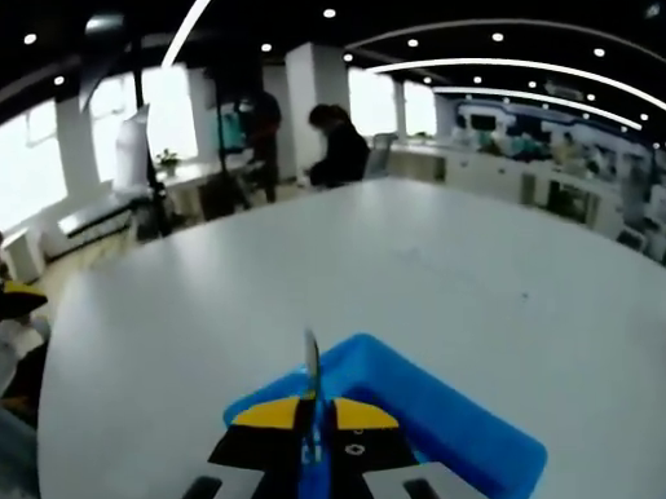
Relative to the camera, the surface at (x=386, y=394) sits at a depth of 19 cm.
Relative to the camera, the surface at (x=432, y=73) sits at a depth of 460 cm.
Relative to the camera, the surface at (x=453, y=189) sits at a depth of 92 cm.
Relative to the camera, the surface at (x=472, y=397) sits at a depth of 19 cm.
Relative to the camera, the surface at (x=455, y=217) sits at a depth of 63 cm.
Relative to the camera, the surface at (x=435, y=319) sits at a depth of 29 cm.
